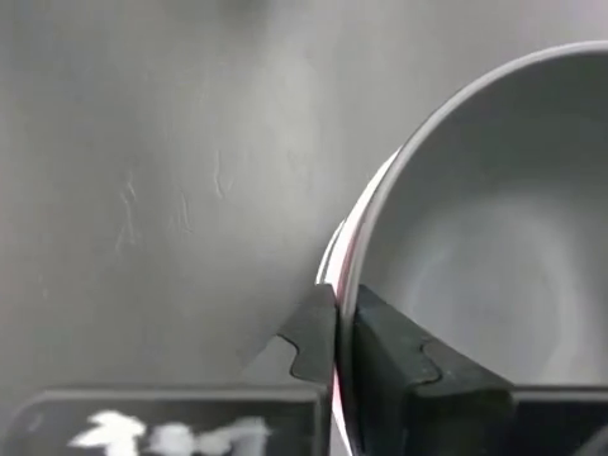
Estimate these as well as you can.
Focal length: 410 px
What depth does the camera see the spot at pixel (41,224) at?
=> 24.9 centimetres
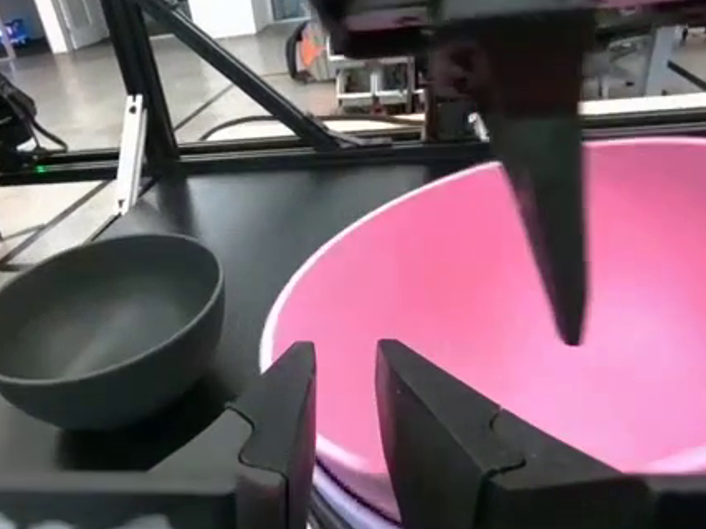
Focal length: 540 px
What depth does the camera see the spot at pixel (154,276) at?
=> 36.2 centimetres
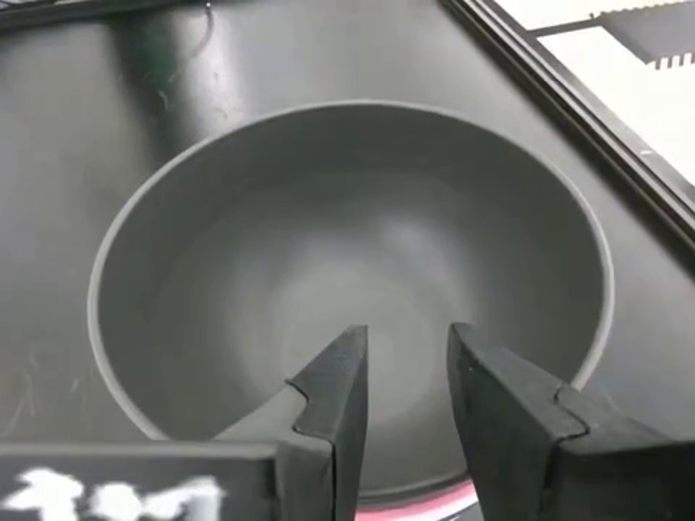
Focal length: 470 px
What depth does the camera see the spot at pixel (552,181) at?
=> 14.9 centimetres
